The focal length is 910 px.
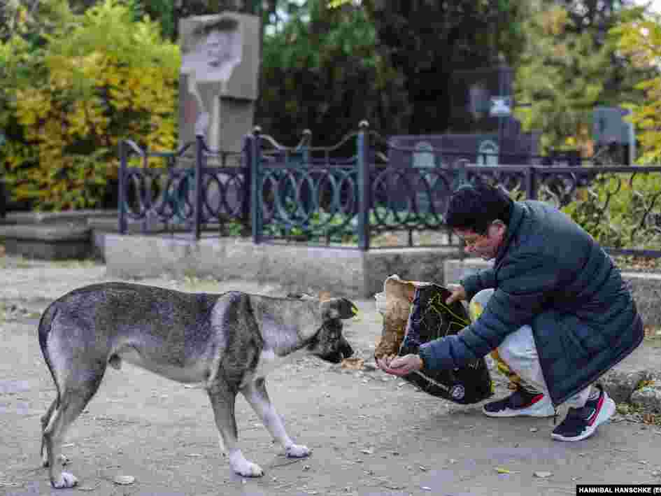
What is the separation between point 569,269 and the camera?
14.8 feet

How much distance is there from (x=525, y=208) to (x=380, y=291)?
178 inches

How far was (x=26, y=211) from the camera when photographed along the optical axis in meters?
17.0

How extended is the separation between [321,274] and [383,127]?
622 inches

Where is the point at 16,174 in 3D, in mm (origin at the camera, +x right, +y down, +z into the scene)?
(-5646, -1320, 16435)

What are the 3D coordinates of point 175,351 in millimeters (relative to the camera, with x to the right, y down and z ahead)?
(-738, 494, 4363)

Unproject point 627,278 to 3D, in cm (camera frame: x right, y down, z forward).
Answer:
(232, 24, 716)

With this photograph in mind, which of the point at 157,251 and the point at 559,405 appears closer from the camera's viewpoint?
the point at 559,405

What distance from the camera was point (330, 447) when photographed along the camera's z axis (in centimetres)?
473

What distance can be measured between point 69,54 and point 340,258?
8.84 metres

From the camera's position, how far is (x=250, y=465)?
4.24m

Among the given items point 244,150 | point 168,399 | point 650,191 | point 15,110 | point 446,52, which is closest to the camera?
point 168,399

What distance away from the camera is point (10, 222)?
1622cm

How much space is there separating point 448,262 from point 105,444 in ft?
14.9

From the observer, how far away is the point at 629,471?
4290 mm

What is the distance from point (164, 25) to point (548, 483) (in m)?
19.8

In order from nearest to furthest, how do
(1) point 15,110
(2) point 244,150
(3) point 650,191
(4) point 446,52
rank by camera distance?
(3) point 650,191 < (2) point 244,150 < (1) point 15,110 < (4) point 446,52

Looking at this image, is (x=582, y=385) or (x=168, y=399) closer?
(x=582, y=385)

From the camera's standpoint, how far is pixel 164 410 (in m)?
5.46

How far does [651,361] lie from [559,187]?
11.6ft

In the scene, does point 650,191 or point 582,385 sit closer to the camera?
point 582,385

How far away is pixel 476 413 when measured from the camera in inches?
210

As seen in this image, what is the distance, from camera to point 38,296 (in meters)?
9.67
